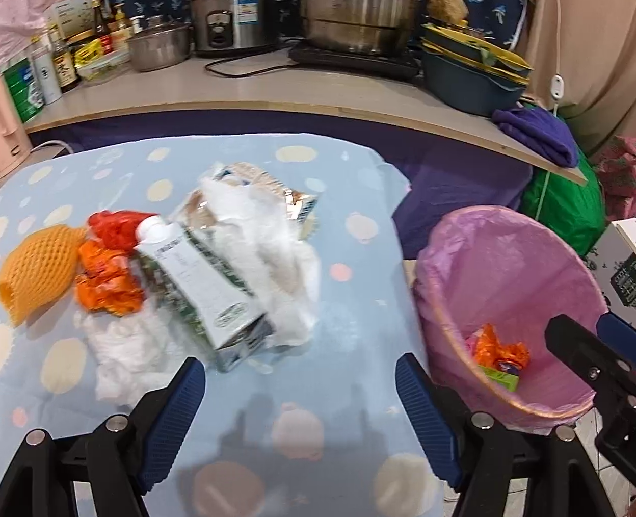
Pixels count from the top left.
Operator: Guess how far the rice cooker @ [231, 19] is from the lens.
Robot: The camera is 58.0 centimetres from the rice cooker @ [231, 19].
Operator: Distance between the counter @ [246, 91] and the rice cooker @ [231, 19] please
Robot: That's roughly 31.8 centimetres.
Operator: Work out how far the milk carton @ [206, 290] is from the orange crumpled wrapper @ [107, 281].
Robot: Straight line: 9.1 centimetres.
